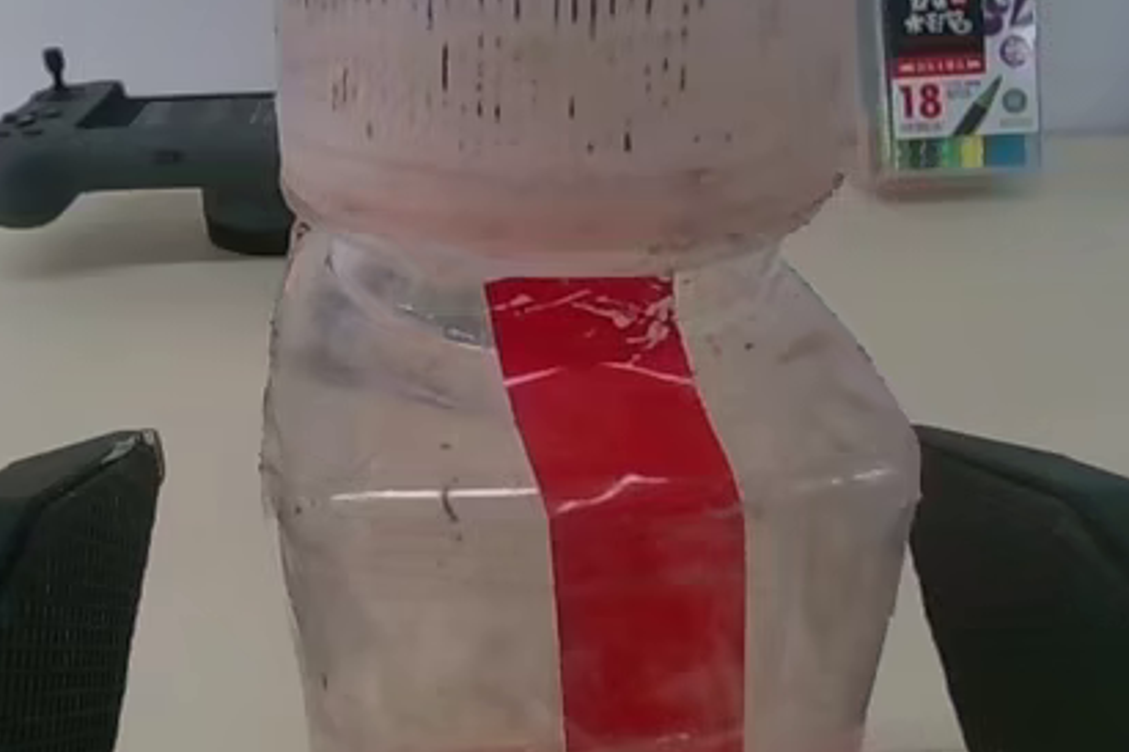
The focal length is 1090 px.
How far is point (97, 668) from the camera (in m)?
0.083
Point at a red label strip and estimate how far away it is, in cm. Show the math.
Position in the image: (635, 476)
Edges: (560, 656), (743, 635)
Size in the image = sqrt((743 - 560)^2 + (656 - 635)^2) = 184 px
Physical size ≈ 1.2 cm
Distance = focal length * physical size / size in the image = 1090 * 1.2 / 184 = 7.1 cm
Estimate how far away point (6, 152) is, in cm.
39.1
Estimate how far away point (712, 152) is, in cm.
6.8
